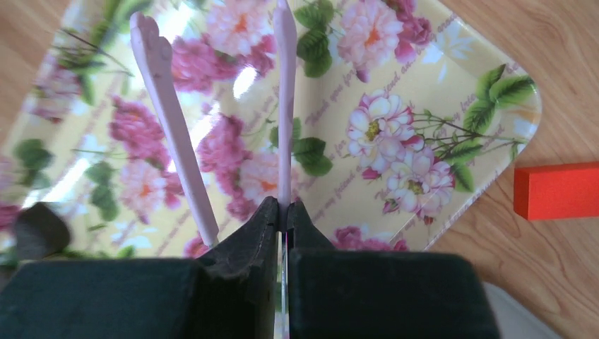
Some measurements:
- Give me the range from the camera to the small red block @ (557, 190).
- 14.4 cm
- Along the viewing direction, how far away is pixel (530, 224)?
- 16.0 cm
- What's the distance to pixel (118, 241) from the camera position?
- 18.5 cm
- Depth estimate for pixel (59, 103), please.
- 16.8 cm
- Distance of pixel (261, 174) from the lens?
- 16.6 cm
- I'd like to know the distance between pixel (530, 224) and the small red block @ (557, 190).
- 2.6 cm
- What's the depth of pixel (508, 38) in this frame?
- 14.3 cm
